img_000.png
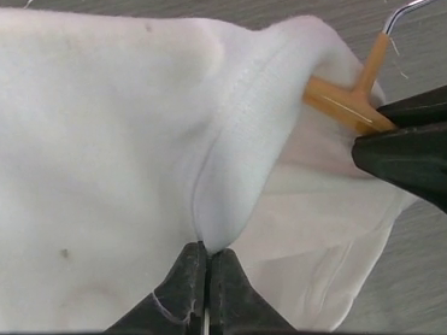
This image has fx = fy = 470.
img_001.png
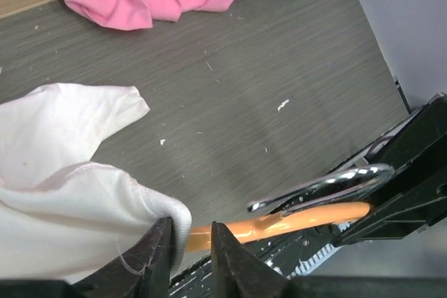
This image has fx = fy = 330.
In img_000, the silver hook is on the right.
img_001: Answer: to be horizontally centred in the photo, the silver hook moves left.
